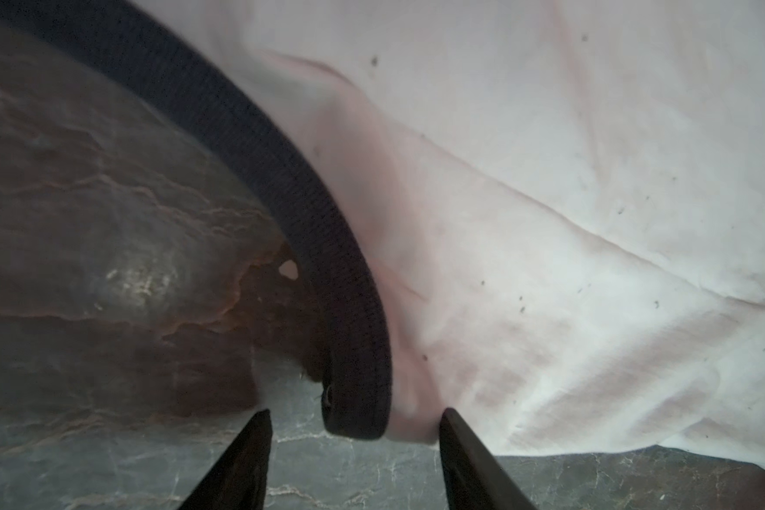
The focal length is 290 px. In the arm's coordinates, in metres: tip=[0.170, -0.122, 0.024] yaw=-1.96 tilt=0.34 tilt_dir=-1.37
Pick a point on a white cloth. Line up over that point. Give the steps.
White cloth: at (539, 149)
Going straight down, the gripper lands at: (341, 396)
Error right in the image ~ 0.067 m
Error up in the image ~ 0.081 m
Image right, in the arm's axes = (cos(yaw), sin(yaw)) = (cos(-1.96), sin(-1.96)) = (-0.379, -0.925)
Image up, in the arm's axes = (-sin(yaw), cos(yaw)) = (0.925, -0.379)
Move = error right * image right + error up * image up = 0.067 * (-0.379, -0.925) + 0.081 * (0.925, -0.379) = (0.050, -0.093) m
New position = tip + move = (0.170, -0.122) + (0.050, -0.093) = (0.220, -0.215) m
Distance to move = sqrt(0.050**2 + (-0.093)**2) = 0.106 m
Already lined up (within 0.02 m)? 0.106 >= 0.02, so no
